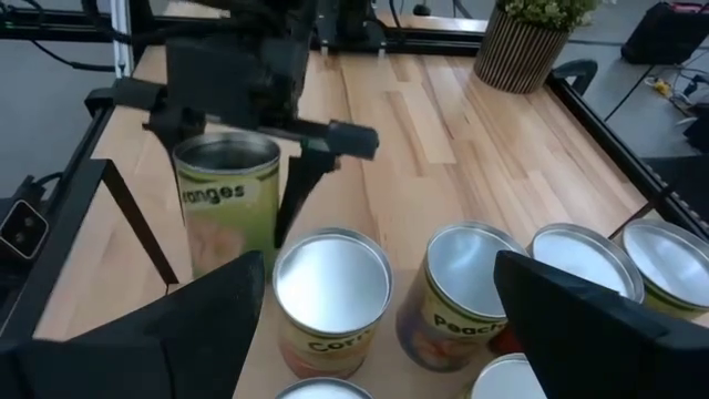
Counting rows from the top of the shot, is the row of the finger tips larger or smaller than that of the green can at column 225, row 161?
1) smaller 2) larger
2

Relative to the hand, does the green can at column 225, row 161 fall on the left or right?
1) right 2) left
2

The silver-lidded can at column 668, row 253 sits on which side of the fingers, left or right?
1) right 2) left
1

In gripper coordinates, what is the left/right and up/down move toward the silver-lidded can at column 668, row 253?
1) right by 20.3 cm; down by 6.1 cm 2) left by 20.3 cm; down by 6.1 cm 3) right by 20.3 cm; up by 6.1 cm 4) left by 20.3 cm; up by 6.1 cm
1

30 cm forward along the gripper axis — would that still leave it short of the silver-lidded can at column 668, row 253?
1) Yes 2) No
2

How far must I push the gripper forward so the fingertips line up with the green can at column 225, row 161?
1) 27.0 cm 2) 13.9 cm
2

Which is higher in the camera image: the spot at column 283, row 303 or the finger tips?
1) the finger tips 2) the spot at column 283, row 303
1

